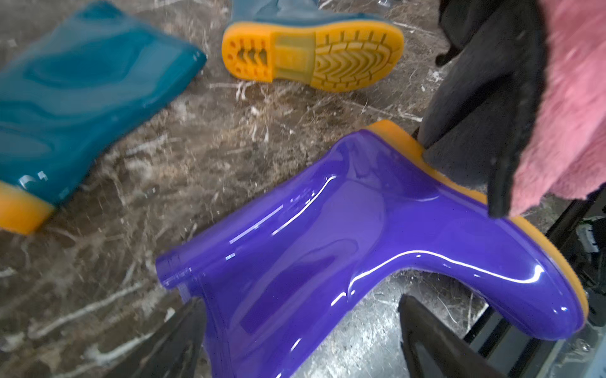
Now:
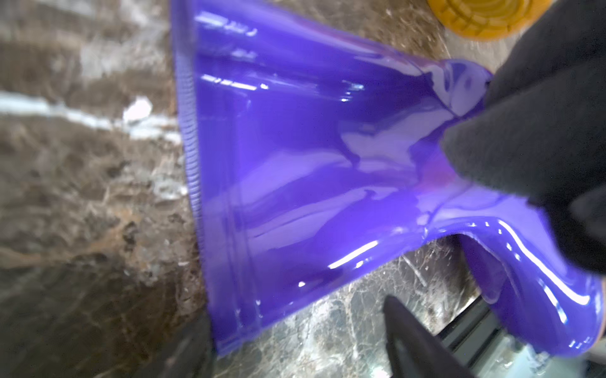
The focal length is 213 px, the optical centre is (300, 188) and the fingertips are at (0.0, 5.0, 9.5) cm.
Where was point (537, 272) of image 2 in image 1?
[471, 271]
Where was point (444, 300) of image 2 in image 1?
[449, 314]
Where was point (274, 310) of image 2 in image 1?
out of view
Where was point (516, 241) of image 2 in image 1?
[442, 257]
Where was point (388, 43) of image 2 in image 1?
[298, 154]
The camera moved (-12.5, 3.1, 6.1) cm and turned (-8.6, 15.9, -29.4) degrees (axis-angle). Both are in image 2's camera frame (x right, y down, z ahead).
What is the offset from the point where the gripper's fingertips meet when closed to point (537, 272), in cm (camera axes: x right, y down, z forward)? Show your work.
Same point in image 1: (471, 271)
Lens distortion: small
Corrected for the turn = (471, 271) rotated by (8.6, -15.9, 29.4) degrees = (344, 275)
Shift in x = 344 − 537 = -193 px
Pixels from centre = 344 − 300 = 44 px
Depth = (focal length × move right − pixels from centre × move ahead) ÷ shift = (213 × (-12.5) − 44 × 6.1) ÷ (-193) = (-2662.5 − 268.4) ÷ (-193) = -2930.9 ÷ (-193) = 15.2 cm
Right of the camera ≈ 17.0 cm
Down from the camera ≈ 5.7 cm
Offset = (right, down, depth) − fingertips = (17.0, 5.7, 15.2) − (0.0, 5.0, 9.5) = (17.0, 0.7, 5.7) cm
Between the fingers? no
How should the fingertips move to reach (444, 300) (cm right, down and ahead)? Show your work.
Same point in image 1: (449, 314)
Lens distortion: small
Corrected for the turn = (449, 314) rotated by (8.6, -15.9, 29.4) degrees = (311, 298)
Shift in x = 311 − 444 = -133 px
Pixels from centre = 311 − 300 = 11 px
Depth = (focal length × move right − pixels from centre × move ahead) ÷ shift = (213 × (-12.5) − 11 × 6.1) ÷ (-133) = (-2662.5 − 67.1) ÷ (-133) = -2729.6 ÷ (-133) = 20.5 cm
Right of the camera ≈ 13.9 cm
Down from the camera ≈ 10.1 cm
Offset = (right, down, depth) − fingertips = (13.9, 10.1, 20.5) − (0.0, 5.0, 9.5) = (13.9, 5.1, 11.0) cm
Between the fingers? no
